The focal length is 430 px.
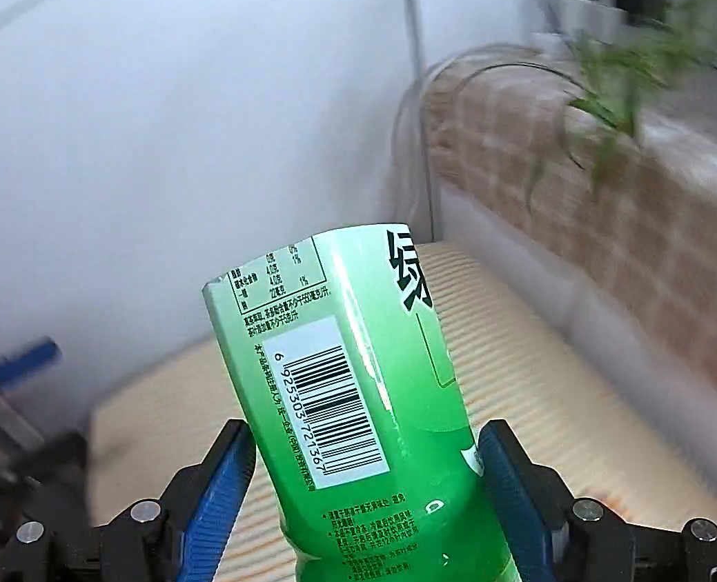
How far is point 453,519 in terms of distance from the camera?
0.089 meters

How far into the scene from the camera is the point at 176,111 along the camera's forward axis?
36.6 cm

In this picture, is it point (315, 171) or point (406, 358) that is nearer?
point (406, 358)

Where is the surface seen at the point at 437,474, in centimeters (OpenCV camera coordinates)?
(1.8, 4.2, 9.1)

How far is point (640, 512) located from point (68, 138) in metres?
0.602

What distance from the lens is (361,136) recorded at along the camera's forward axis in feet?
1.549

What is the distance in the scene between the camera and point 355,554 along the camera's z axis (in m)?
0.085

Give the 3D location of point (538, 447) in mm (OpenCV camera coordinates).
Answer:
(147, 126, 308)

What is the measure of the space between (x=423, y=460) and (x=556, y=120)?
0.344m

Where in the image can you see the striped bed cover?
[616,402]

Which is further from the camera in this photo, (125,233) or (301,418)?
(125,233)

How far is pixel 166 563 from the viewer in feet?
0.199

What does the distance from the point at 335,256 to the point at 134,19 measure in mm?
376

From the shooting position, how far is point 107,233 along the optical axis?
39.7 centimetres

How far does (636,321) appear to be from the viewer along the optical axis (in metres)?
0.325

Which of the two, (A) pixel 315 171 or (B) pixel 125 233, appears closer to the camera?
(B) pixel 125 233

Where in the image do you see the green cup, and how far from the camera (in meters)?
(368, 458), 0.089 meters

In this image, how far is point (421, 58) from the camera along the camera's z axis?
439 millimetres
